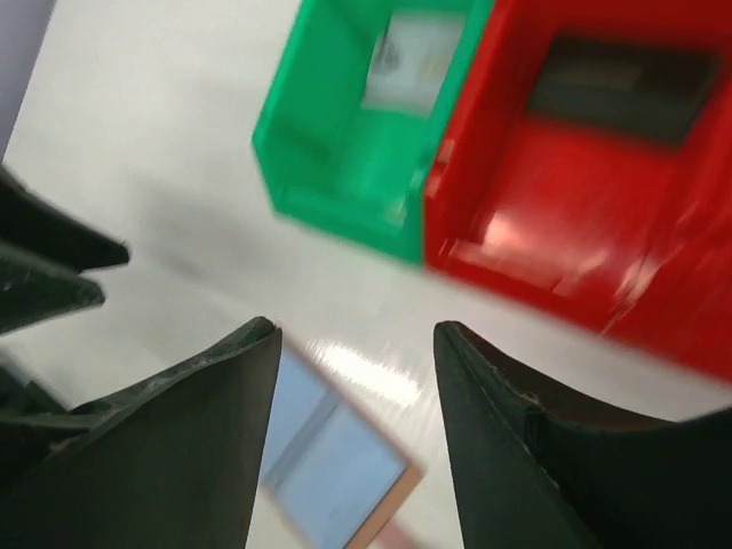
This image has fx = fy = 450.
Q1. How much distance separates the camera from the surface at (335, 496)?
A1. Approx. 31.2 cm

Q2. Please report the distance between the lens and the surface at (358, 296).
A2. Approx. 32.9 cm

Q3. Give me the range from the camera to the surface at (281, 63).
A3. Approx. 28.6 cm

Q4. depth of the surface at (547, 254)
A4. Approx. 27.5 cm

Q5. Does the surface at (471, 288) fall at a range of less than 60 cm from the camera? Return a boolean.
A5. True

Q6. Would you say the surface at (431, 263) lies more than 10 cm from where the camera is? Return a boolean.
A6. True

